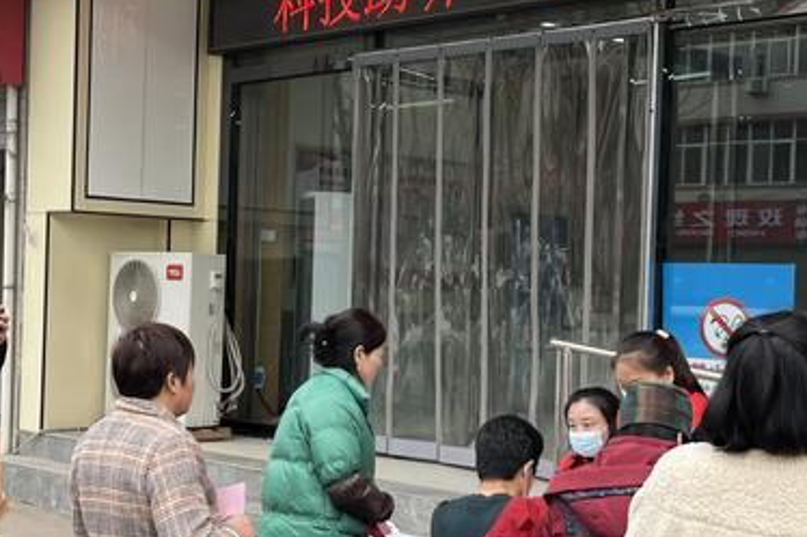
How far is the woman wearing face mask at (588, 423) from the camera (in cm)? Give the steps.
Endpoints: (590, 386), (582, 463)
True span ~ 27.2 cm
Span in pixels = sqrt((590 - 582)**2 + (463 - 386)**2) = 77 px
Focal length ~ 1320 px
Distance = focal length * true span / span in pixels = 1320 * 27.2 / 77 = 466.3 cm
